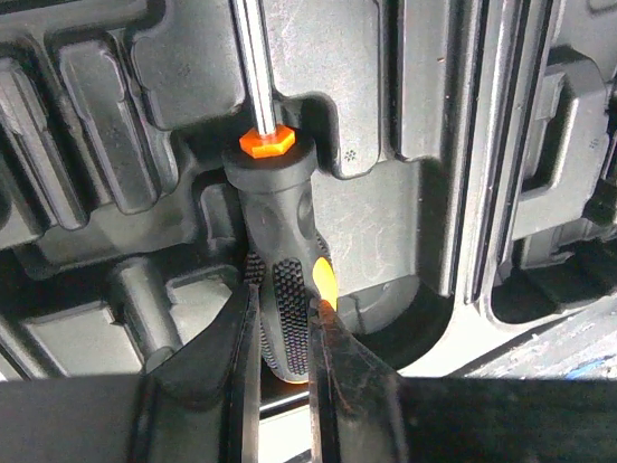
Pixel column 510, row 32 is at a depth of 5.0 inches.
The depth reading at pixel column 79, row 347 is 5.5 inches.
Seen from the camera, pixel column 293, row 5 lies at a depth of 4.3 inches.
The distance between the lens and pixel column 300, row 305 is 5.9 inches.
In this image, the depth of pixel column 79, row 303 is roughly 5.3 inches.
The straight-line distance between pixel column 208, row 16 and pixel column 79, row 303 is 3.4 inches.
